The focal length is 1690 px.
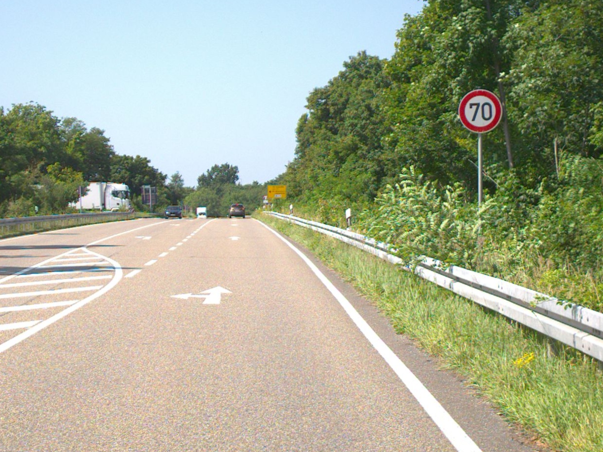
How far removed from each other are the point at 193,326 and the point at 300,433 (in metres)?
9.17

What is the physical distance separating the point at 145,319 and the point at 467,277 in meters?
4.40

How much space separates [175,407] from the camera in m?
12.4

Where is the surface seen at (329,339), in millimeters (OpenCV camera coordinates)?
(306, 1239, 18601)

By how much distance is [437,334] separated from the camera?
1734 cm

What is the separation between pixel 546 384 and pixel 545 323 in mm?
2445

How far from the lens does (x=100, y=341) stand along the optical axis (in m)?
18.0

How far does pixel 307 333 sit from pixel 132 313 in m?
3.76

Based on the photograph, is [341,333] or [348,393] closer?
[348,393]

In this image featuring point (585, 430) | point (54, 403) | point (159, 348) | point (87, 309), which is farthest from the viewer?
point (87, 309)

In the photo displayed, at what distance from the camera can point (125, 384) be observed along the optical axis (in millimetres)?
13889

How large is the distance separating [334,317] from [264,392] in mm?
8744

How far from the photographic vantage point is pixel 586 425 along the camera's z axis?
9936 millimetres

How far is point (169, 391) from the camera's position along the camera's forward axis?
44.2 feet

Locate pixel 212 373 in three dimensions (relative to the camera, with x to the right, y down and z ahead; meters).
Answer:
(-0.79, 1.30, 14.94)

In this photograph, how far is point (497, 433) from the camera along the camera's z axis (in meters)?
11.1

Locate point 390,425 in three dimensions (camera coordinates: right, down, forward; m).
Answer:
(0.60, 1.35, 11.48)

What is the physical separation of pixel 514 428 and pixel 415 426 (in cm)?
66

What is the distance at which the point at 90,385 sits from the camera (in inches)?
546

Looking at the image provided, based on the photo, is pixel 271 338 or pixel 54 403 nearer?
pixel 54 403

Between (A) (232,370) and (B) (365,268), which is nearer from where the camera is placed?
(A) (232,370)

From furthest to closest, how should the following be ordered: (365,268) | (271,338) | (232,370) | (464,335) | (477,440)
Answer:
1. (365,268)
2. (271,338)
3. (464,335)
4. (232,370)
5. (477,440)

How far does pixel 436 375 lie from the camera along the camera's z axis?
48.3ft
